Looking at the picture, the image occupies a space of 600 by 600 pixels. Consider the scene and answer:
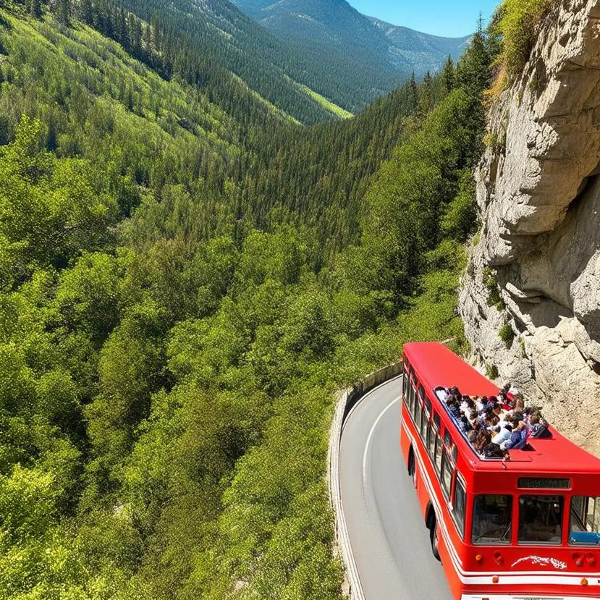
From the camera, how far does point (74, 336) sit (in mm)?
44073

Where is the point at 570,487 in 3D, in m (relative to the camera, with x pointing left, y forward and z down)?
(-4.95, 9.06, 3.42)

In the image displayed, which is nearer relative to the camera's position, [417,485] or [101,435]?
[417,485]

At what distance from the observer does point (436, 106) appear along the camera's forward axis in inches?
2431

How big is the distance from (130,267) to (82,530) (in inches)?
1196

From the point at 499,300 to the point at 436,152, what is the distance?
24.1m

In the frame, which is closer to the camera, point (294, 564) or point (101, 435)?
point (294, 564)

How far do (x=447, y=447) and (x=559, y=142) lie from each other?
988 centimetres

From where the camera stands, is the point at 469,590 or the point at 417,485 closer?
the point at 469,590

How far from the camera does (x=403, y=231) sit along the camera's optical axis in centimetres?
4615

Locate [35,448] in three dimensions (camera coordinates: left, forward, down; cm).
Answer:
(1741, 3360, 977)

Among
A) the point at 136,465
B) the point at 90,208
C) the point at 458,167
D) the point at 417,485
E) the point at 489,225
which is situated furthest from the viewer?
the point at 90,208

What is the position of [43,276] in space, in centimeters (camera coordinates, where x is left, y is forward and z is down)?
(2194, 4308, -201)

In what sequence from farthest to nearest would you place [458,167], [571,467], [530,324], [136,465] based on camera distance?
[458,167] > [136,465] > [530,324] > [571,467]

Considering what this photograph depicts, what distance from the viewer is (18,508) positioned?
20810mm

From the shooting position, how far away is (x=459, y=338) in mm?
31875

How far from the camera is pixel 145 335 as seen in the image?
50.9 metres

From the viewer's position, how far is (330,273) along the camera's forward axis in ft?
232

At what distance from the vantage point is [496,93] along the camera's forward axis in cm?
2345

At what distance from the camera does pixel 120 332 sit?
47.1 metres

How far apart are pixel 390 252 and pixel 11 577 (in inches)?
1488

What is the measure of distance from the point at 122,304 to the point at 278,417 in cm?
2785
